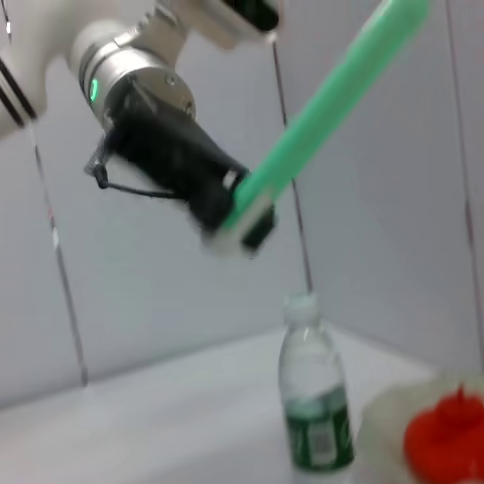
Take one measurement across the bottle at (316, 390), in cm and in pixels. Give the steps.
Real size ≈ 5.6 cm
Edges: (281, 396), (344, 386)
Size in the image = √((344 - 281)² + (396 - 386)²) = 64 px
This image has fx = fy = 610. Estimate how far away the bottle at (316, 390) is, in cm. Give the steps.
Distance = focal length · real size / size in the image = 610 · 5.6 / 64 = 53.4 cm
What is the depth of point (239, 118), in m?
1.008
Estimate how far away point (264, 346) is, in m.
0.988
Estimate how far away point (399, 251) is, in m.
0.812
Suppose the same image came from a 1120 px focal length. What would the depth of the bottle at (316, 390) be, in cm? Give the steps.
Distance = focal length · real size / size in the image = 1120 · 5.6 / 64 = 98.0 cm
